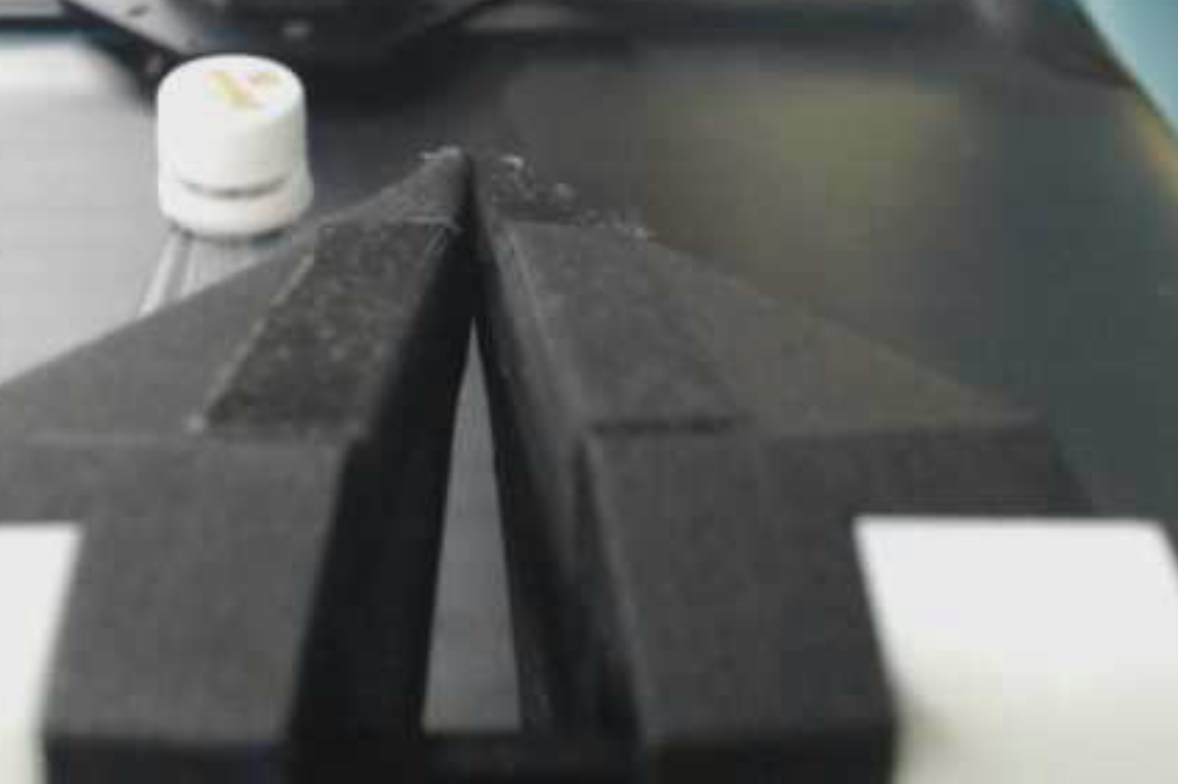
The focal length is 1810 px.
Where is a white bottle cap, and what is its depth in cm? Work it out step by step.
Position in the image: (231, 137)
Edge pixels: (236, 56), (236, 237)
Apparent span = 237 − 56 = 181 px
Actual span ≈ 3.9 cm
Distance from the camera = focal length × actual span / apparent span = 1810 × 3.9 / 181 = 39.0 cm
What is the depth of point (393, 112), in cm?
77.7
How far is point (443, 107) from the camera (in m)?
0.784
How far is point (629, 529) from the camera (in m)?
0.082
